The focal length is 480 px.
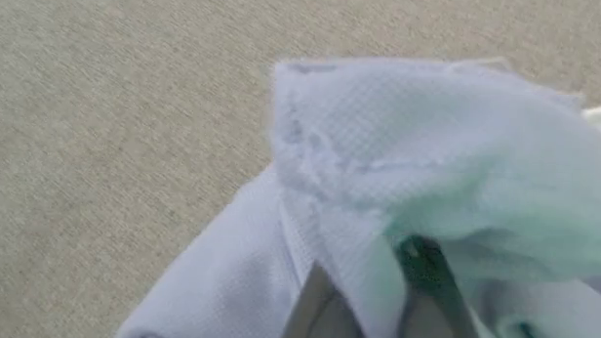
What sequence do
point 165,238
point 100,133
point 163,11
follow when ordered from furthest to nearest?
point 163,11, point 100,133, point 165,238

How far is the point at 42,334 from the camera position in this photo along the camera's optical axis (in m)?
0.214

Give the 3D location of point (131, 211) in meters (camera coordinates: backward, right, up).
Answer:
(-0.220, -0.071, -0.018)

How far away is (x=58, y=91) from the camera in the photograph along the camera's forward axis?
0.258 meters

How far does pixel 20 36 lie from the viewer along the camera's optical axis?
0.285 metres

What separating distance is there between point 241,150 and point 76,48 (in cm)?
11.8

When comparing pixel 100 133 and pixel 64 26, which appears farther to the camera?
pixel 64 26

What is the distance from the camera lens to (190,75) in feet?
0.797

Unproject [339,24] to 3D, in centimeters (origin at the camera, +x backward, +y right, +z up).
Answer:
(-24.3, 1.9, 7.4)

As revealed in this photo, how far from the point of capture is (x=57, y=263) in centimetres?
22.2

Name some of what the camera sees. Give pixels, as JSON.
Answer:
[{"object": "garment", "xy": [442, 174]}]

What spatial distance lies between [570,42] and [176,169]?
7.70 inches

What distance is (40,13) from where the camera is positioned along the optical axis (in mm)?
290

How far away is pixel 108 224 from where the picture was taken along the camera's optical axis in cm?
22.1

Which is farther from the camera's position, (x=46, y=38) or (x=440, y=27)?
(x=46, y=38)

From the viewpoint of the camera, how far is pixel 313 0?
25.4cm

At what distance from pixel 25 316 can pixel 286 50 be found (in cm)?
15.9

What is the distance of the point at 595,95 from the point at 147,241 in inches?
8.05
